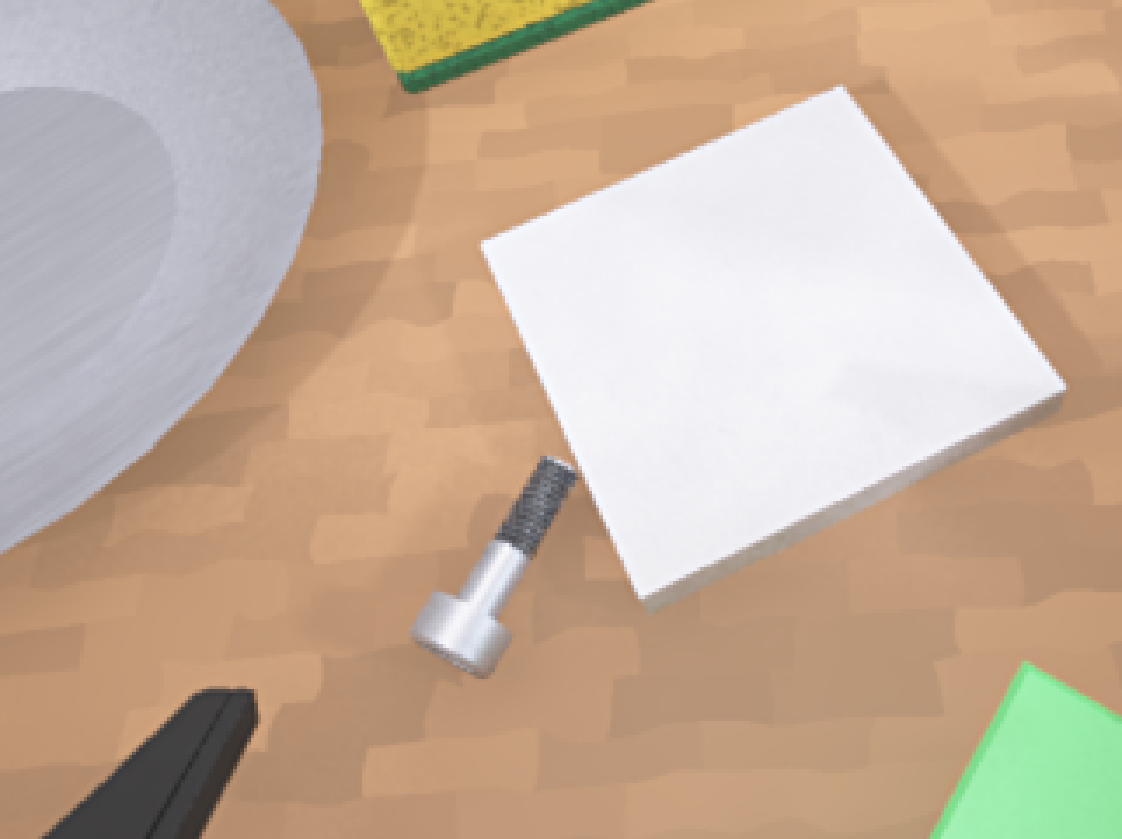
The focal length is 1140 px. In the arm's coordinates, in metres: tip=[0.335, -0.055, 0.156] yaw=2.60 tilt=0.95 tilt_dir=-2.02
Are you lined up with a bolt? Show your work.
Bolt: at (493, 579)
Going straight down, the gripper lands at: (810, 812)
Offset right in the image ≈ -0.050 m
Offset up in the image ≈ 0.034 m
Image right, in the arm's axes = (cos(yaw), sin(yaw)) = (cos(2.60), sin(2.60)) = (-0.857, 0.516)
Image up, in the arm's axes = (-sin(yaw), cos(yaw)) = (-0.516, -0.857)
Move = offset right × image right + offset up × image up = -0.050 × (-0.857, 0.516) + 0.034 × (-0.516, -0.857) = (0.025, -0.055) m
New position = tip + move = (0.335, -0.055) + (0.025, -0.055) = (0.360, -0.110) m
Distance to move = √(0.025² + (-0.055)²) = 0.060 m
Lined up (within 0.02 m)? 0.060 ≥ 0.02, so no
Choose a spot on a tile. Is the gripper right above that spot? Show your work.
Tile: at (764, 342)
Going straight down, the gripper lands at: (810, 812)
Offset right in the image ≈ -0.005 m
Offset up in the image ≈ 0.078 m
Image right, in the arm's axes = (cos(yaw), sin(yaw)) = (cos(2.60), sin(2.60)) = (-0.857, 0.516)
Image up, in the arm's axes = (-sin(yaw), cos(yaw)) = (-0.516, -0.857)
Move = offset right × image right + offset up × image up = -0.005 × (-0.857, 0.516) + 0.078 × (-0.516, -0.857) = (-0.036, -0.069) m
New position = tip + move = (0.335, -0.055) + (-0.036, -0.069) = (0.299, -0.124) m
Distance to move = √((-0.036)² + (-0.069)²) = 0.078 m
Lined up (within 0.02 m)? 0.078 ≥ 0.02, so no
